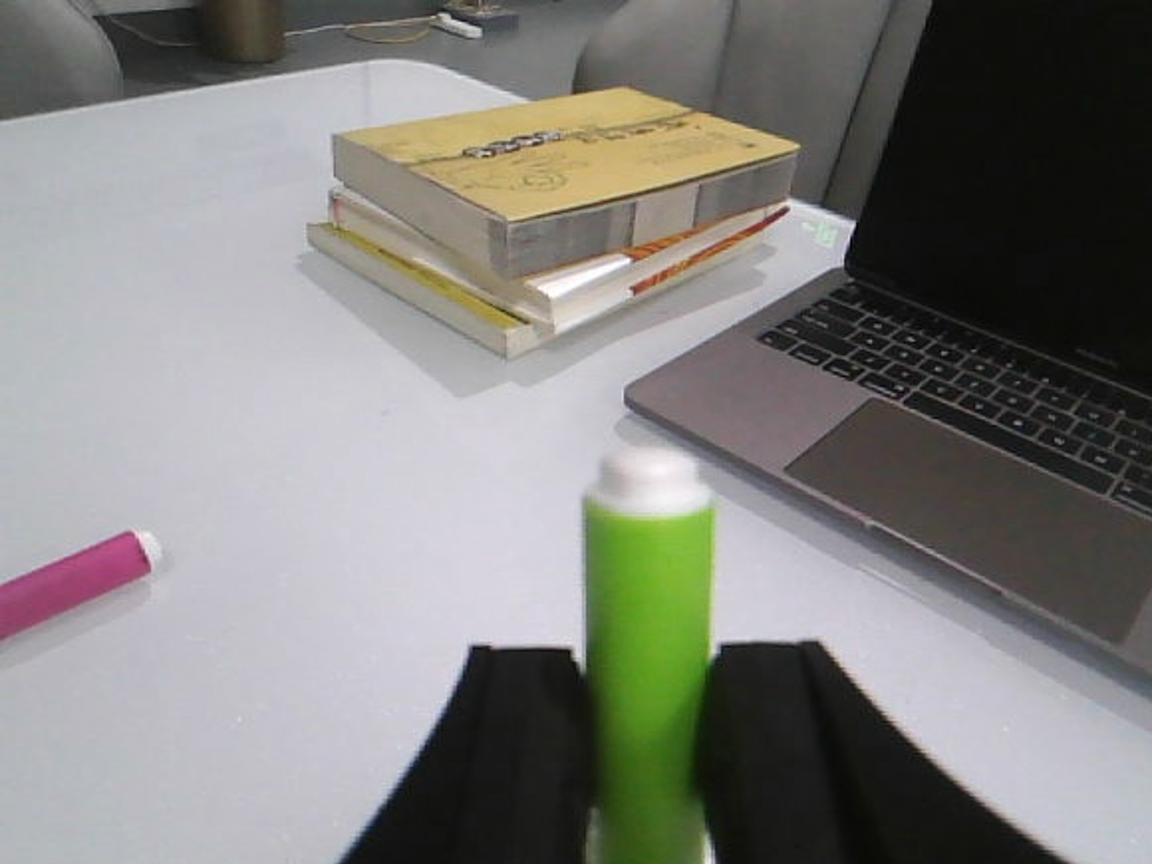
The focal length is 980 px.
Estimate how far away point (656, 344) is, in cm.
49.3
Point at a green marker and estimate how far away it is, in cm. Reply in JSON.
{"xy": [650, 511], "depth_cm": 9.9}
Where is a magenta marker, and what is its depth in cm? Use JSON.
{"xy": [94, 571], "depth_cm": 30.7}
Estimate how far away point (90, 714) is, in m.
0.282
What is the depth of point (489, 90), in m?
0.801
